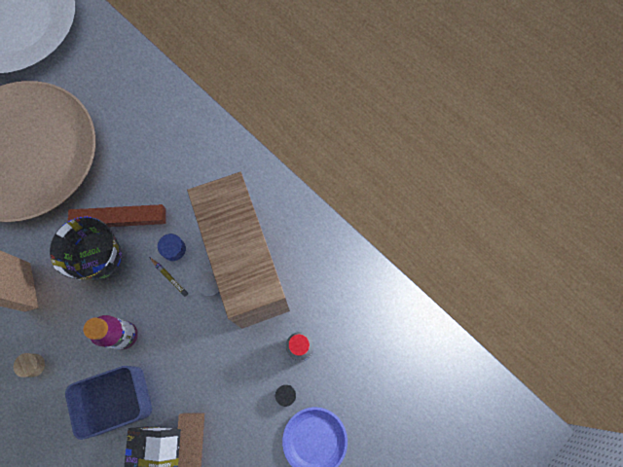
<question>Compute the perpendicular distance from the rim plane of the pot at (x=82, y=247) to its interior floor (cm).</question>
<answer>About 5.6 centimeters</answer>
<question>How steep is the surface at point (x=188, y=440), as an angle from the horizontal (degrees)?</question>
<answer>About 0 deg</answer>
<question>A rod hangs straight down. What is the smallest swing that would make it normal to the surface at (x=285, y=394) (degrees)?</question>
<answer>About 0 deg</answer>
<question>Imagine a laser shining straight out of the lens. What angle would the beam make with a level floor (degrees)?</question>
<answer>About 74 deg</answer>
